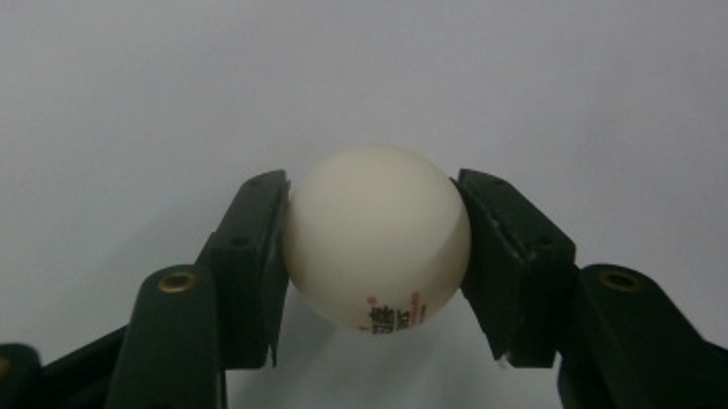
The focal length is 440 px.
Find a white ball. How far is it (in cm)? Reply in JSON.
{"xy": [375, 237], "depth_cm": 6.8}
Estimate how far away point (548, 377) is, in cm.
12.3
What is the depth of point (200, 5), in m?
0.186
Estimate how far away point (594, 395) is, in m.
0.062
